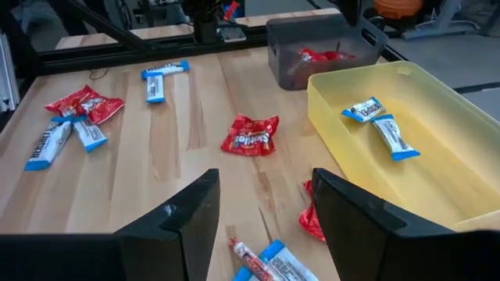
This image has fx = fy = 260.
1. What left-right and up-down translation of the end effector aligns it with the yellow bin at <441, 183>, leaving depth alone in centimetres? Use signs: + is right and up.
+23.7, -11.1
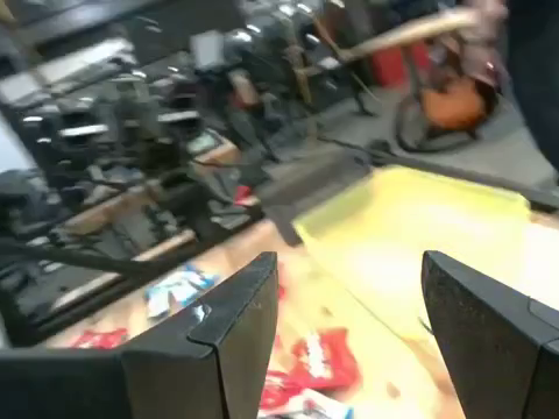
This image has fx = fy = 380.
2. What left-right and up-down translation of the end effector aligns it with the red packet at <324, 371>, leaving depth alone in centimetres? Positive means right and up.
-1.1, -21.0
